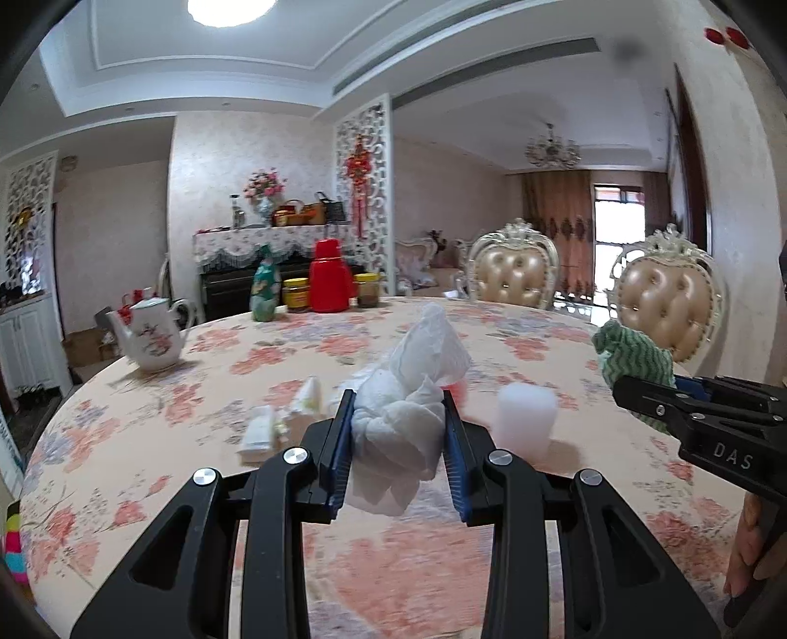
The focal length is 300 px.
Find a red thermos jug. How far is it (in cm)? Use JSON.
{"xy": [332, 287], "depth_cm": 96.8}
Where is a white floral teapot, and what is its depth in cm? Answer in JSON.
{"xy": [148, 335], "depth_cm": 45.0}
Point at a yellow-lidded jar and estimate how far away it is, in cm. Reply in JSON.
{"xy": [296, 289], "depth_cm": 98.0}
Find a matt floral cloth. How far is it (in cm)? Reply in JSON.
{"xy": [227, 373], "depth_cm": 50.1}
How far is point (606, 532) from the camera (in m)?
0.04
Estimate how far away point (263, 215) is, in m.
2.51
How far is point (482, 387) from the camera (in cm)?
44.3
